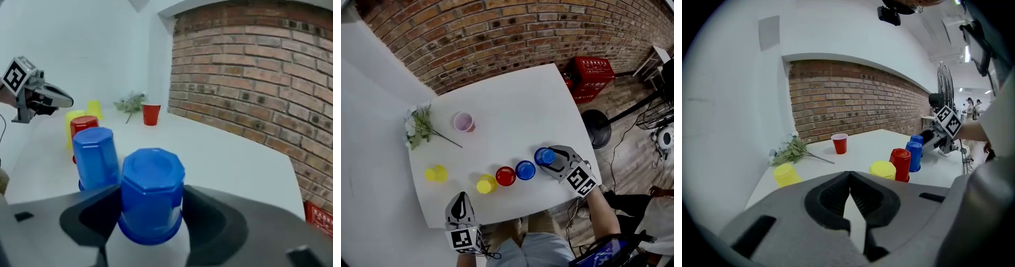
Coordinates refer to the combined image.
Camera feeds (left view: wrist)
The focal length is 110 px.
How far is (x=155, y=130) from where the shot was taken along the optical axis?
342 mm

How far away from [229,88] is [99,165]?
2.134ft

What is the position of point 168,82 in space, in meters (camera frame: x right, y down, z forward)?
(0.020, -0.383, 0.767)

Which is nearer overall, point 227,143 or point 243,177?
point 243,177

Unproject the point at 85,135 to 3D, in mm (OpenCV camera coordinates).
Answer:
(-92, 2, 104)

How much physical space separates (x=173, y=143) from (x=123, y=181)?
211 millimetres

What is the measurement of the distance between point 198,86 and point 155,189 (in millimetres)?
694

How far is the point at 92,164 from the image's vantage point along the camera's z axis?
9.8 cm

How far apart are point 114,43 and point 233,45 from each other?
69.6cm

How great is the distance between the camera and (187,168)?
0.19m

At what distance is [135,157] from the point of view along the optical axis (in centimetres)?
8.7

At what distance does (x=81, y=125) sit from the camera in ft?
0.46

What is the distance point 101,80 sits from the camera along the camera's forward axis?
0.56 metres

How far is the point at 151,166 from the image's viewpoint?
0.08 m

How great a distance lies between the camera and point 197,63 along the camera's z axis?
603 mm

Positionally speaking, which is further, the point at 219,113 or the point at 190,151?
the point at 219,113

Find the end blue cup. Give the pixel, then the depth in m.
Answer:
(150, 191), 0.063 m

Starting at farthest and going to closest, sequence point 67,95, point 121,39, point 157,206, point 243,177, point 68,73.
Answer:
point 121,39, point 68,73, point 67,95, point 243,177, point 157,206
